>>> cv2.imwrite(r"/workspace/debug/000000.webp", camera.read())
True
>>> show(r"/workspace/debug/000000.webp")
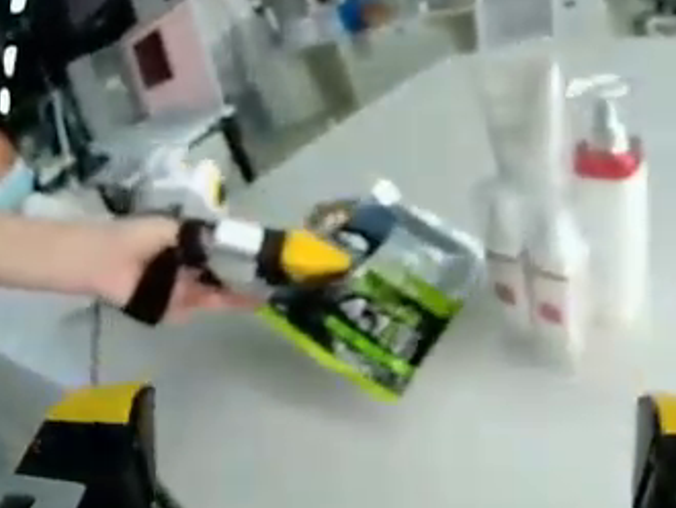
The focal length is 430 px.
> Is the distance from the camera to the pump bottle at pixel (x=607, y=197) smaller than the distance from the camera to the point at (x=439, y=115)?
Yes.
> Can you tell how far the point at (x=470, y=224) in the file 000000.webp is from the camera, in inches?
16.6
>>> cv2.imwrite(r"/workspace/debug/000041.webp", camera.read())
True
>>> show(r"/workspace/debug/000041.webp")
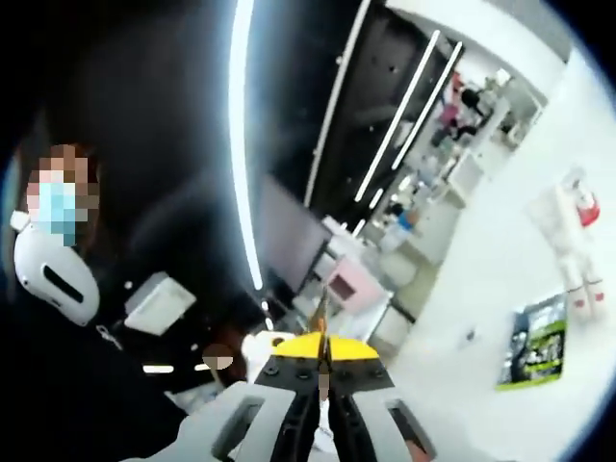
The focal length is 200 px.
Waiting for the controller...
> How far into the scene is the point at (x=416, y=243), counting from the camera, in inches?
108.2
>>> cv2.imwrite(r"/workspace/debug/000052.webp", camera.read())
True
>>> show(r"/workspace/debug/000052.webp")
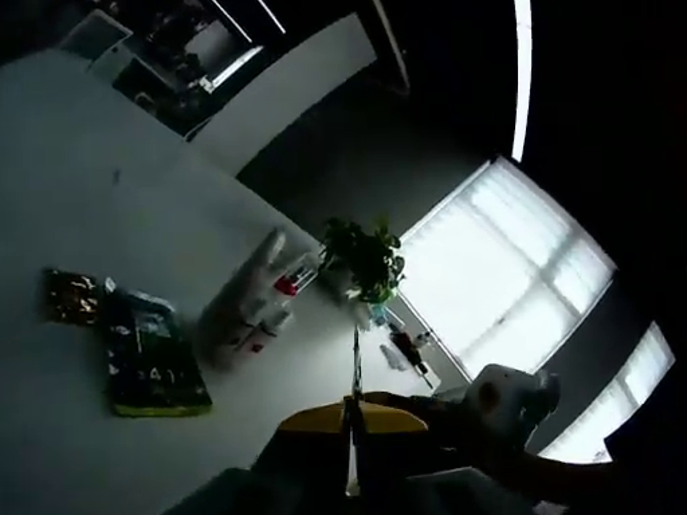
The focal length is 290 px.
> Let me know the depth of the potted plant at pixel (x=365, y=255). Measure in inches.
42.4
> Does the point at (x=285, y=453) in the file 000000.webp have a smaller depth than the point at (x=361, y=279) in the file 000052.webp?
Yes.
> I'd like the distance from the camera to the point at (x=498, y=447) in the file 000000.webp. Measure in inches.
8.8
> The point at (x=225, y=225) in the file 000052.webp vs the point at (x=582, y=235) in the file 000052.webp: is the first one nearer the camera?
Yes.
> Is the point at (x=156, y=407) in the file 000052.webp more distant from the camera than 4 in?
Yes.
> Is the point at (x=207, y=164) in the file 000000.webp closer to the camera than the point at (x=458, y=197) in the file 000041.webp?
Yes.
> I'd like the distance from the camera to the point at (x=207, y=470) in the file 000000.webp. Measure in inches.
11.2
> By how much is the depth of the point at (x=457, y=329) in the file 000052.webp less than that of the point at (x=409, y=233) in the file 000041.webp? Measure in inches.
19.9
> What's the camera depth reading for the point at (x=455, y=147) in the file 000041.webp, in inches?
113.1
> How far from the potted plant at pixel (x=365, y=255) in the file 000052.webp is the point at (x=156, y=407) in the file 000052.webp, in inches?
36.7
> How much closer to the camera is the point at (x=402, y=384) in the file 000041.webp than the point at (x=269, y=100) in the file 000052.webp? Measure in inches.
84.5
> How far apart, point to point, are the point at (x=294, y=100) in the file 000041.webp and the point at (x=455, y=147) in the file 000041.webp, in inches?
114.9
